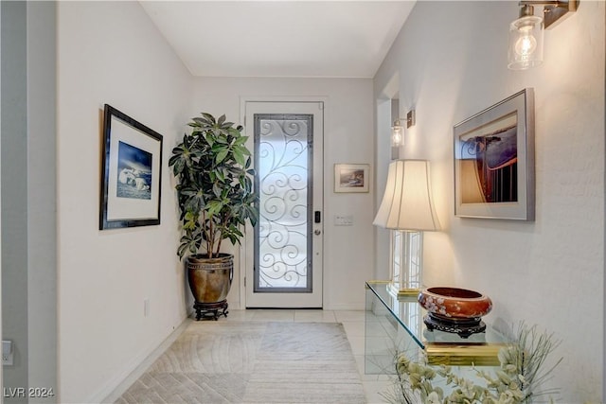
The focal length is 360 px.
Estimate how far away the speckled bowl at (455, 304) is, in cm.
137.8
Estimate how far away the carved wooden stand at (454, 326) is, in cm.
139.7
